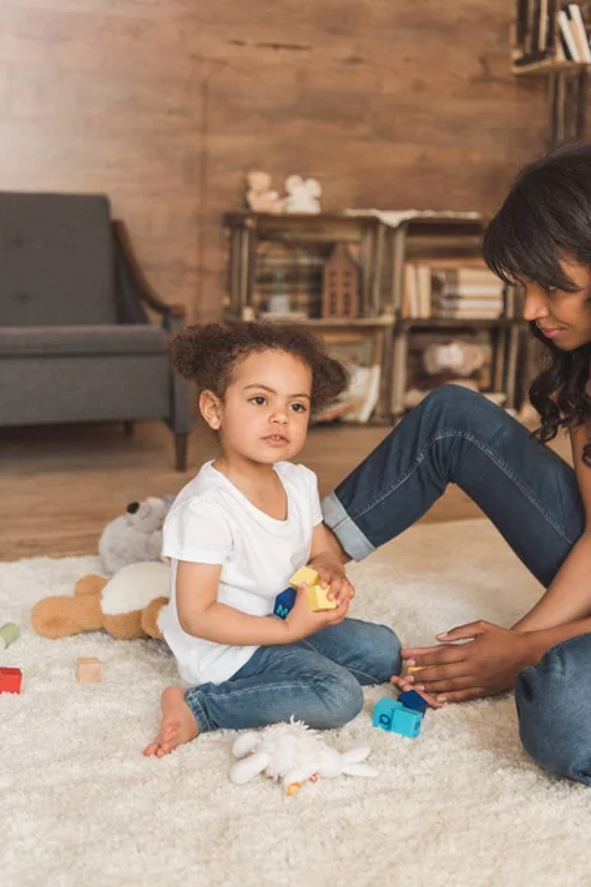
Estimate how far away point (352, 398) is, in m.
4.461
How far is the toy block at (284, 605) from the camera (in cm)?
154.1
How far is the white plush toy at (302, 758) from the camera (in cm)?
137.1
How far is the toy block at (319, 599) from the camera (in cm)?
148.6
